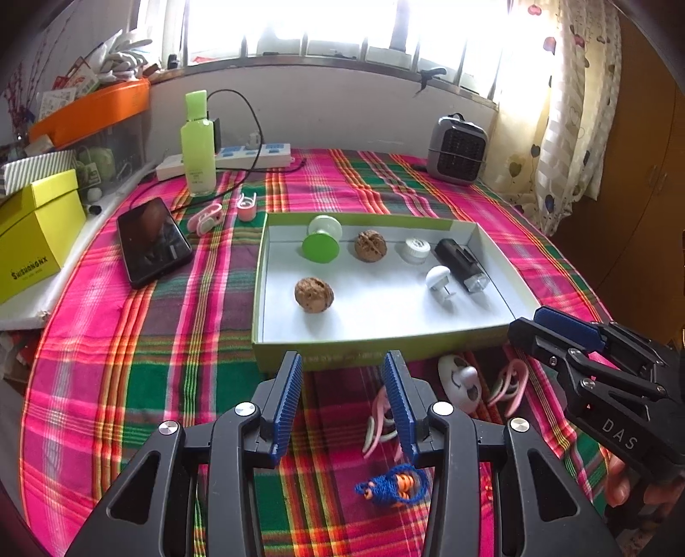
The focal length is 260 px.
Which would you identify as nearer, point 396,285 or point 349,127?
point 396,285

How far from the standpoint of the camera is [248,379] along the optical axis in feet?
0.53

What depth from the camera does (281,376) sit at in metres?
0.10

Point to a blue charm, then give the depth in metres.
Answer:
[392, 486], 0.109 metres

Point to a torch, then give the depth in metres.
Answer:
[460,264], 0.245 metres

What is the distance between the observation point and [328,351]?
15.3 cm

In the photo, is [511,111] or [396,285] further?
[511,111]

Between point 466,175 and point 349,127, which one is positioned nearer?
point 466,175

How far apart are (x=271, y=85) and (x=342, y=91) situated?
0.549 ft

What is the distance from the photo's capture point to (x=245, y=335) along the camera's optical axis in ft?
0.60

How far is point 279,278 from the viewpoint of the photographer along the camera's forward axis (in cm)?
22.6

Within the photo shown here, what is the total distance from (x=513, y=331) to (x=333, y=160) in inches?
17.68

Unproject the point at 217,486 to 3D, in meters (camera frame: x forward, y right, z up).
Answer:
(0.045, -0.030, -0.046)

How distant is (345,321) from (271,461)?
14.2 centimetres

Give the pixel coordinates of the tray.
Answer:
(505, 339)

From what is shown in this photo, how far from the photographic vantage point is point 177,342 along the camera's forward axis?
17.0 centimetres

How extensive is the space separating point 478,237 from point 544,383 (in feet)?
0.60

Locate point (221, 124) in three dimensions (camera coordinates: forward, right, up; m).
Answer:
(0.476, -0.280, 0.388)

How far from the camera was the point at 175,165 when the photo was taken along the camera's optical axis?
1.188 feet

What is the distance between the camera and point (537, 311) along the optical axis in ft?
0.49
